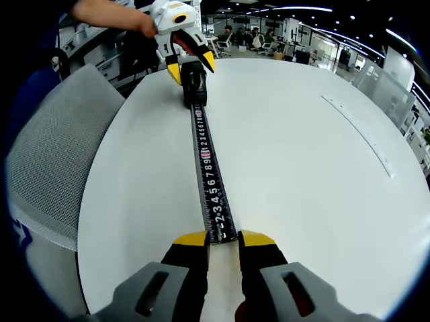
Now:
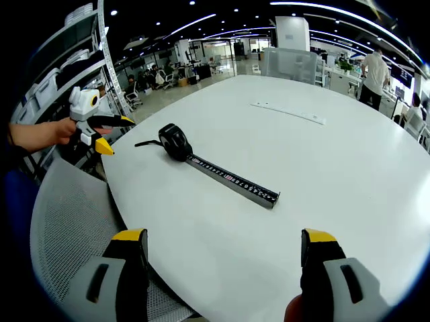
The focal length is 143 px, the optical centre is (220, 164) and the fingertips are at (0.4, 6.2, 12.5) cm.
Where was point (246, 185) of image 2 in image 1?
[210, 174]
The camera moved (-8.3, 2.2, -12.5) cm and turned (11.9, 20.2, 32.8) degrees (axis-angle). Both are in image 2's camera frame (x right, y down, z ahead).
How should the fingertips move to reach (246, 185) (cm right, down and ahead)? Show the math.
In image 1: (210, 174)
Lens distortion: small
Corrected for the turn = (210, 174) rotated by (-11.9, -20.2, -32.8) degrees = (174, 225)
Disparity in x = 174 - 246 = -72 px
Pixels from centre = 174 - 220 = -46 px
Depth = (focal length × move right - pixels from centre × move ahead) / disparity = (143 × (-8.3) - (-46) × (-12.5)) / (-72) = (-1186.9 - 575) / (-72) = -1761.9 / (-72) = 24.5 cm
Right of the camera = (x - centre x) × depth / focal length = (246 - 220) × 24.5 / 143 = 4.5 cm
Down from the camera = (y - centre y) × depth / focal length = (185 - 164) × 24.5 / 143 = 3.6 cm
From the fingertips = (right, down, depth) - fingertips = (4.5, 3.6, 24.5) - (0.4, 6.2, 12.5) = (4.1, -2.6, 12.0) cm
If I closed now, would that point be between the fingertips? no
